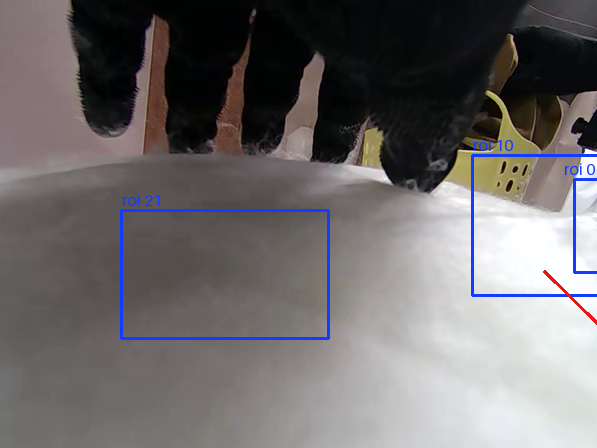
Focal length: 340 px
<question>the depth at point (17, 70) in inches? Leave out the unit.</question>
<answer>13.4</answer>
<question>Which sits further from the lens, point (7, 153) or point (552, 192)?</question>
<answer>point (552, 192)</answer>
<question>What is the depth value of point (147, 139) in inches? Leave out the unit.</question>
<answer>16.3</answer>
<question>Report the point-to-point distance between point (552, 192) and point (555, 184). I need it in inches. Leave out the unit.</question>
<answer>0.8</answer>
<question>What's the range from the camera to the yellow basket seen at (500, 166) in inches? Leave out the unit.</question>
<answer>13.1</answer>
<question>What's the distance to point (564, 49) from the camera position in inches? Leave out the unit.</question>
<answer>12.7</answer>
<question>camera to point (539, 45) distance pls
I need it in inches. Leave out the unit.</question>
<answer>13.1</answer>
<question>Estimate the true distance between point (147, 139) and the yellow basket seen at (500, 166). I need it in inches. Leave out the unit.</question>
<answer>15.6</answer>
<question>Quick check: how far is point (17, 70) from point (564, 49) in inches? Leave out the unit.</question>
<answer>21.8</answer>
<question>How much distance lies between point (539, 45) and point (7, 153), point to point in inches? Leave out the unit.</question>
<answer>22.4</answer>
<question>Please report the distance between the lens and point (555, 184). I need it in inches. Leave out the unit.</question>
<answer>34.0</answer>
